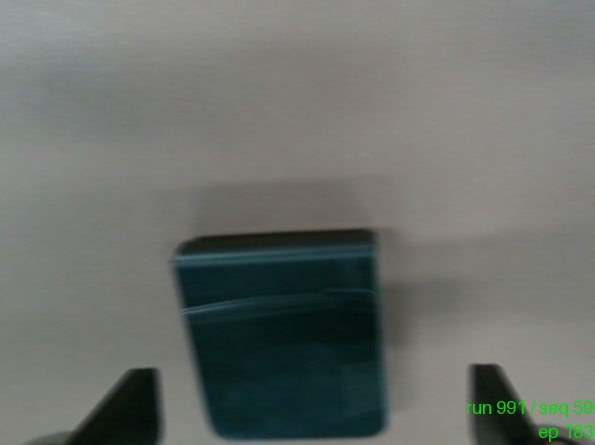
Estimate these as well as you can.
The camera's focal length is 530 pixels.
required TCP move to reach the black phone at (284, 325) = 12 millimeters left, 8 millimeters up, 22 millimeters forward.
